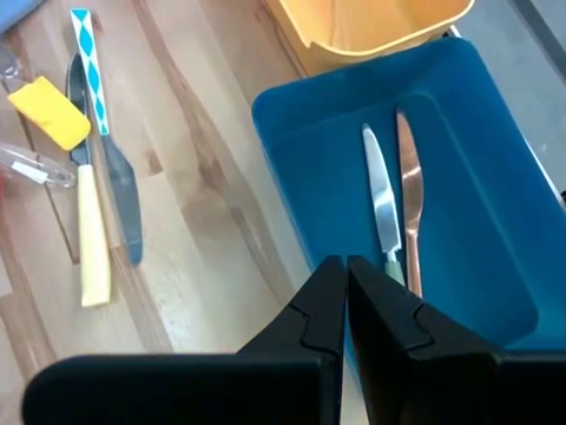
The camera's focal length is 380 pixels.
Judging by eye, the silver knife near <380, 207> is 12.4 inches from the camera.
Along the camera's viewing axis, pixel <563, 250> is 10.5 inches out.
Pixel <193, 137> sits 12.9 inches from the camera.
Between pixel <386, 91> and the copper knife near <408, 194>, the distance is 3.7 inches.
